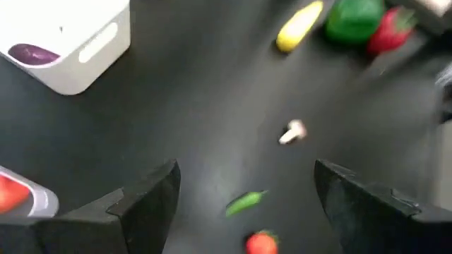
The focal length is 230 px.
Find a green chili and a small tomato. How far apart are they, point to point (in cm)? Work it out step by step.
Green chili: pixel (246, 203), depth ≈ 28.8 cm
Small tomato: pixel (262, 243), depth ≈ 26.6 cm
Gap across the image ≈ 4.4 cm
Depth gap = 28.8 - 26.6 = 2.2 cm
Distance = sqrt(gap across the image^2 + depth gap^2) = sqrt(4.4^2 + 2.2^2) = 4.9 cm
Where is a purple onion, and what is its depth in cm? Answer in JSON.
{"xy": [34, 53], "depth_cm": 26.8}
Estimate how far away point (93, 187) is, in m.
0.266
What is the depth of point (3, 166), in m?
0.250
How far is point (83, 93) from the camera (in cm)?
29.2
